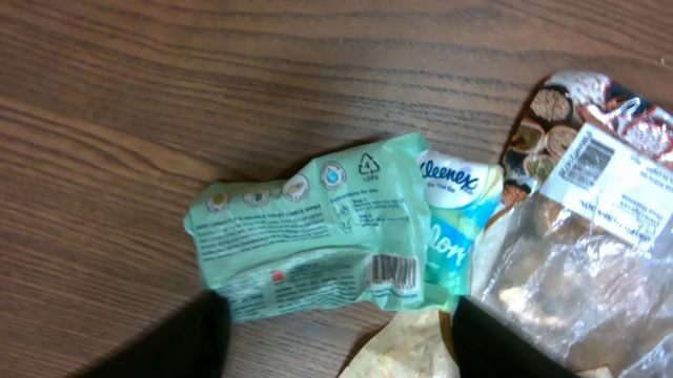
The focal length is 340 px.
[request] pointing line of jaws within 5 cm of the pale green packet at pixel [311, 240]
[reply] Yes.
[request] Approach-axis distance from fingertips to the pale green packet at pixel [311, 240], please. Use cm. No need to be exact. Tell me briefly.
[reply] Approximately 6 cm.
